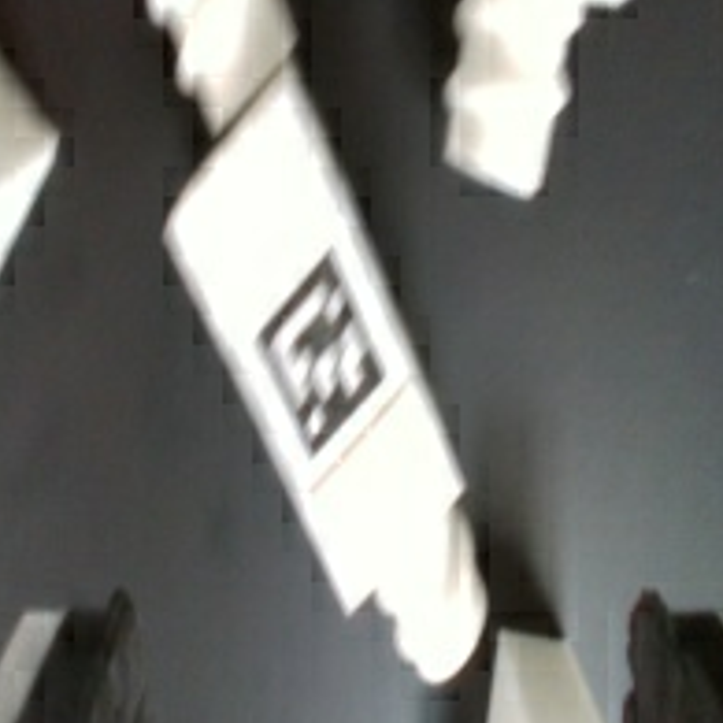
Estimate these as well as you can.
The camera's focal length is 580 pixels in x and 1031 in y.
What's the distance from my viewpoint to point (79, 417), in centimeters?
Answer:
15
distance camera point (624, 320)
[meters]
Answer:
0.16
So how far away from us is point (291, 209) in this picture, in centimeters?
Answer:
11
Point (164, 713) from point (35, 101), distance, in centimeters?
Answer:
10
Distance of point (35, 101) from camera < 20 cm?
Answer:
yes
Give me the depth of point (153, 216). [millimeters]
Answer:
140
